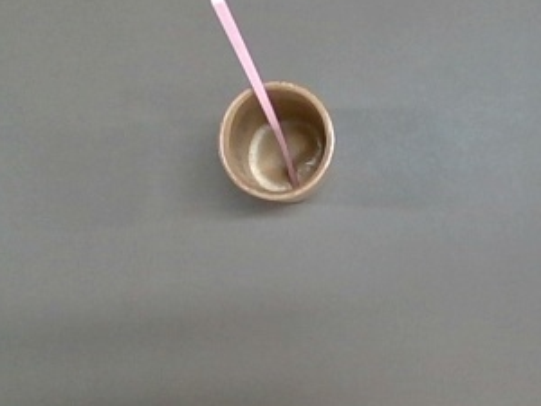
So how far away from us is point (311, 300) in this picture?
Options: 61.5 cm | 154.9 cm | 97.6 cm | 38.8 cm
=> 61.5 cm
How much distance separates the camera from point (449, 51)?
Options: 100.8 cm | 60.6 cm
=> 60.6 cm
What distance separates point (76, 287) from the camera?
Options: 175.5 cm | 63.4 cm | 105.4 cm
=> 63.4 cm
